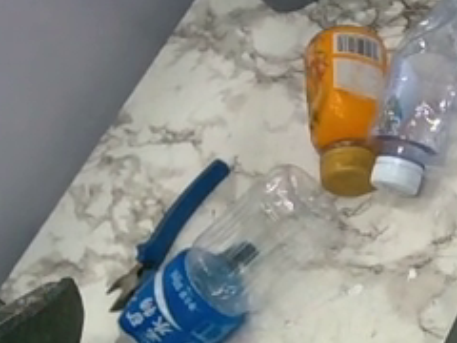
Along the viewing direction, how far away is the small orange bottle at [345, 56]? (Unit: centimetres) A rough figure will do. 52 centimeters
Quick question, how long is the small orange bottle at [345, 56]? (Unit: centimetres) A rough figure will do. 12 centimeters
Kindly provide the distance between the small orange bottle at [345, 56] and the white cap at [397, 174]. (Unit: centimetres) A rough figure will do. 10 centimeters
